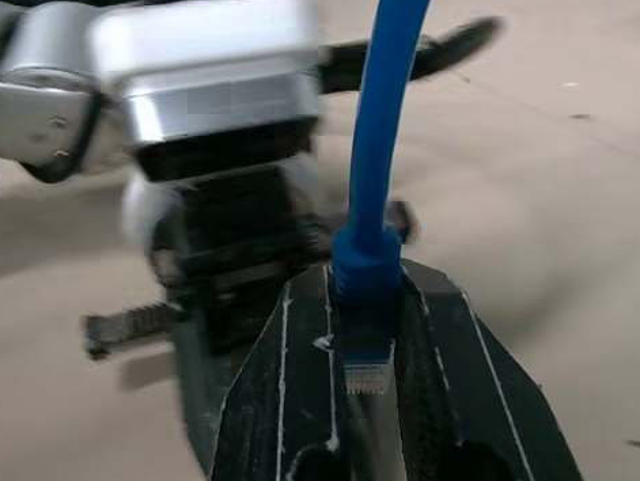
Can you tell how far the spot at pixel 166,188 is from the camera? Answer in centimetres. I'd estimate 15.5 centimetres.
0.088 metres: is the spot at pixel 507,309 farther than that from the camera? yes
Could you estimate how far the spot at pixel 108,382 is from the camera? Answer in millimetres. Maybe 172 millimetres.
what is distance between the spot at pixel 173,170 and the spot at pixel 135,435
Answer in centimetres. Estimated: 8.0 centimetres.
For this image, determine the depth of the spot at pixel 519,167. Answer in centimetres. Roughly 26.2 centimetres from the viewpoint.
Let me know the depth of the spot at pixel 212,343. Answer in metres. It's about 0.155 metres away.
